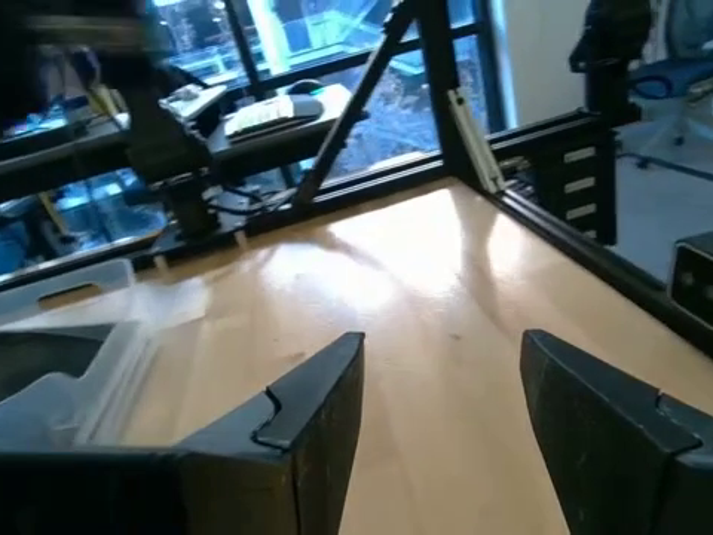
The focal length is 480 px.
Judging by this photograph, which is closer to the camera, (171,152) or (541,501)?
(541,501)

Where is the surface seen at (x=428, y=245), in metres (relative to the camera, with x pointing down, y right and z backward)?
(-0.022, 0.076, -0.502)

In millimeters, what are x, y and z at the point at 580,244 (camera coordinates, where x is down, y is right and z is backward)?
(-20, 198, -414)

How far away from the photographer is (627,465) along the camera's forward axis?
0.063 meters

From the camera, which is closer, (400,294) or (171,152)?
(400,294)

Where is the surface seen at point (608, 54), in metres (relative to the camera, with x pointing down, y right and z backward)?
(-0.289, 0.341, -0.628)

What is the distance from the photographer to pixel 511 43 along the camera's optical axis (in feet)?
9.479

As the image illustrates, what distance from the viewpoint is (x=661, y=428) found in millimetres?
60

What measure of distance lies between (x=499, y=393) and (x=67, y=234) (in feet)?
7.442

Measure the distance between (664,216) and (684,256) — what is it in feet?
7.022

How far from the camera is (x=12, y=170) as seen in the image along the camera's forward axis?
2.936ft

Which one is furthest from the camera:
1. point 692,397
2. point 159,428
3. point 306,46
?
point 306,46

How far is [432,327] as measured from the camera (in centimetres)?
37.1

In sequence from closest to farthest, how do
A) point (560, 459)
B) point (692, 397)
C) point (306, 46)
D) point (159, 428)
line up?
1. point (560, 459)
2. point (692, 397)
3. point (159, 428)
4. point (306, 46)

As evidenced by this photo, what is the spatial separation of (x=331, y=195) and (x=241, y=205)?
0.138 m

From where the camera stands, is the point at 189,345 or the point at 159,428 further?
the point at 189,345

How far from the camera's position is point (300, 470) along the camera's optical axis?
62 mm

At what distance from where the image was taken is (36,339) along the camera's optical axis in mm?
417

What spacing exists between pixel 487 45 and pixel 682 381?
10.898 feet

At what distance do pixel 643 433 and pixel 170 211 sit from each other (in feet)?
2.190

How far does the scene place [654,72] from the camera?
8.168 ft

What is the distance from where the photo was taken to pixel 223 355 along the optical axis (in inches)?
16.28

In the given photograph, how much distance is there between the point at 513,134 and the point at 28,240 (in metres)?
2.140
